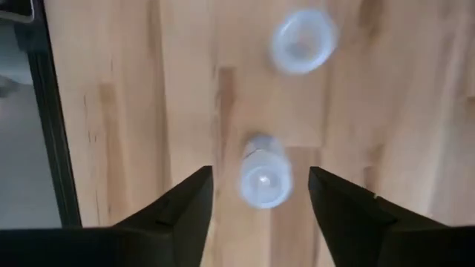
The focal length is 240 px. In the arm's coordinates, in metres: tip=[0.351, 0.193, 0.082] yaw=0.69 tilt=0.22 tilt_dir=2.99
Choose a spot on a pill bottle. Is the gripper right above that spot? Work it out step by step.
Pill bottle: at (263, 178)
Going straight down, the gripper lands at: (270, 135)
Offset right in the image ≈ -0.002 m
Offset up in the image ≈ -0.017 m
Image right, in the arm's axes = (cos(yaw), sin(yaw)) = (cos(0.69), sin(0.69)) = (0.771, 0.637)
Image up, in the arm's axes = (-sin(yaw), cos(yaw)) = (-0.637, 0.771)
Move = offset right × image right + offset up × image up = -0.002 × (0.771, 0.637) + (-0.017) × (-0.637, 0.771) = (0.009, -0.014) m
New position = tip + move = (0.351, 0.193) + (0.009, -0.014) = (0.360, 0.179) m
Distance to move = √(0.009² + (-0.014)²) = 0.017 m
Lined up (within 0.02 m)? 0.017 < 0.02, so yes
